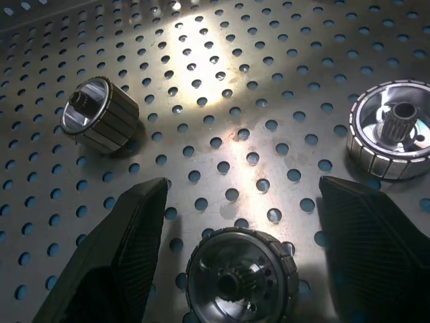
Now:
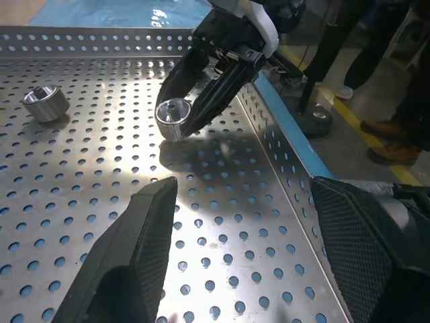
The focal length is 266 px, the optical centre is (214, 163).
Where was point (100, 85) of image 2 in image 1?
[165, 45]
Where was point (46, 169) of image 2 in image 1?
hidden
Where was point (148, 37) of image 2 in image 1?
out of view
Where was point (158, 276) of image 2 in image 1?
on the gripper
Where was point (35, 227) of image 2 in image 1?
out of view
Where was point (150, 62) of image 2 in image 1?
out of view
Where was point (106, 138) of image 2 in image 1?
[226, 162]
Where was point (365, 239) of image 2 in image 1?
on the gripper
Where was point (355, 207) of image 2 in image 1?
on the gripper
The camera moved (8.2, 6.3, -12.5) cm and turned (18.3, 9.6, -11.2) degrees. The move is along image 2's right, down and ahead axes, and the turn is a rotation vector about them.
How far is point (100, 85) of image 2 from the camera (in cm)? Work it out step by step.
In image 1: (165, 45)
Lens distortion: small
With the camera's turn undone = (165, 45) rotated by (-18.3, -9.6, 11.2) degrees = (139, 123)
Shift in x = 139 − 100 = 39 px
Pixels from centre = 139 − 214 = -75 px
Depth = (focal length × move right − pixels from centre × move ahead) / shift = (266 × 8.2 − (-75) × (-12.5)) / 39 = (2181.2 − 937.5) / 39 = 1243.7 / 39 = 31.9 cm
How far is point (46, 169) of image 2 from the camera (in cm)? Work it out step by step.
In image 1: hidden, so can't triangulate
Depth by eye ≈ 21.3 cm
